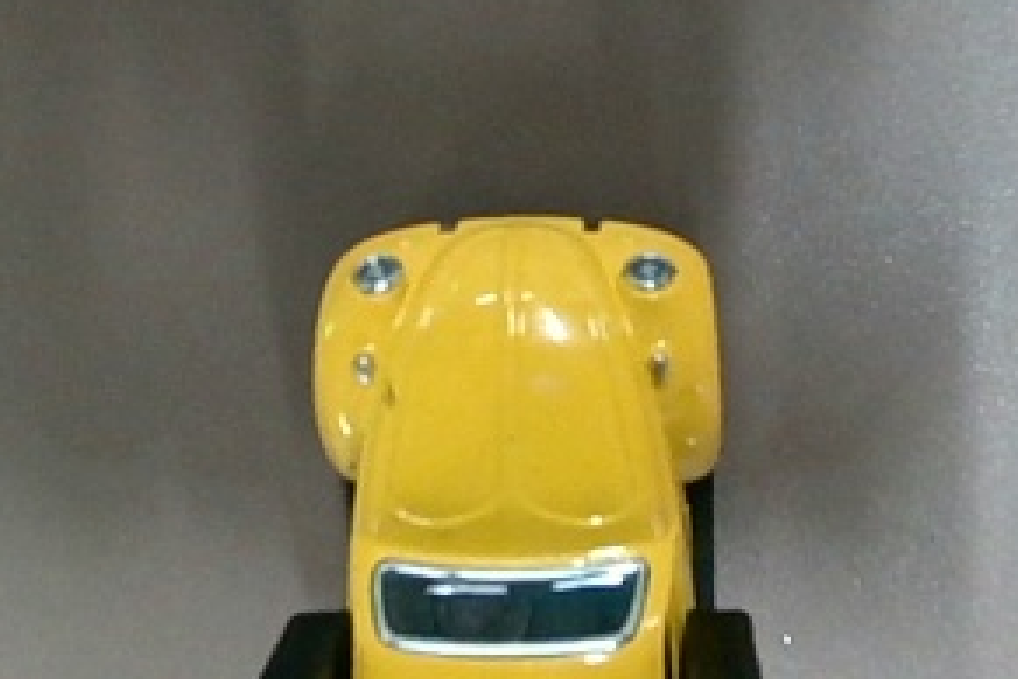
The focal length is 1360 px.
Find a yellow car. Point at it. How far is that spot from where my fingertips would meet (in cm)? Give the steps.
Where the fingertips would meet: at (521, 677), depth ~ 16.4 cm
Yellow car: at (505, 638), depth ~ 13.2 cm
Forward = object depth - fingertip depth = 13.2 - 16.4 = -3.2 cm
Right of the fingertips ~ 0.1 cm
Down from the fingertips ~ -1.5 cm
Total distance = sqrt(forward**2 + right**2 + down**2) = sqrt((-3.2)**2 + 0.1**2 + (-1.5)**2) = 3.5 cm
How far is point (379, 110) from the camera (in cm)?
16.6
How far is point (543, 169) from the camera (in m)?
0.166
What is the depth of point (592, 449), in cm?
13.7
